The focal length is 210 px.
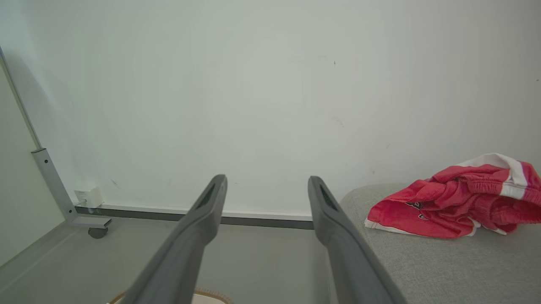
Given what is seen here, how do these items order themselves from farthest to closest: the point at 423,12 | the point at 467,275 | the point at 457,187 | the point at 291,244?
the point at 291,244, the point at 423,12, the point at 457,187, the point at 467,275

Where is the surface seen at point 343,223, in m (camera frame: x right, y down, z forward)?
(0.026, 0.025, 0.073)

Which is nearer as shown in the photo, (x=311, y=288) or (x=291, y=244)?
(x=311, y=288)

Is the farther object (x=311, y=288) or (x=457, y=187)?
(x=311, y=288)

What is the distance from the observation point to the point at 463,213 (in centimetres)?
26.4

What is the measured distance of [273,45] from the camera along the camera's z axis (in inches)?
22.08

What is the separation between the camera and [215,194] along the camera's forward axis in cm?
9.2

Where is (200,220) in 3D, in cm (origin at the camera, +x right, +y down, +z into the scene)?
(-2.6, 2.6, 7.9)

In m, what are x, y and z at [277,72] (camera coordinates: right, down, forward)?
(0.025, -0.224, 0.586)

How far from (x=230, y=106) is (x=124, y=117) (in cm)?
37.9

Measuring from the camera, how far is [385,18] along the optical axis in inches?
19.80

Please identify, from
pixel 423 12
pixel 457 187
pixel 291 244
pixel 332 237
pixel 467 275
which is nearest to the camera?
pixel 332 237

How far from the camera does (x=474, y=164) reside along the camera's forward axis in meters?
0.276

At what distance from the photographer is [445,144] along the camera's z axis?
1.969 feet

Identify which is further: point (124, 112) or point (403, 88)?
point (124, 112)

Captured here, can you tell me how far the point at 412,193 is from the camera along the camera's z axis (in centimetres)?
31.1

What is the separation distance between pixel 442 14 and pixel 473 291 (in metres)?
0.598

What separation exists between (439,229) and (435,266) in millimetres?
60

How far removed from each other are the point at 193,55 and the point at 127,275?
0.699 metres

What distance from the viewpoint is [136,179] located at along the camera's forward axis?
2.605 feet

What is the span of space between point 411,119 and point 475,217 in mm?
391

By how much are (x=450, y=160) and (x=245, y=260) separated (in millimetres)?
713

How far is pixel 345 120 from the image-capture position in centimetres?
61.2
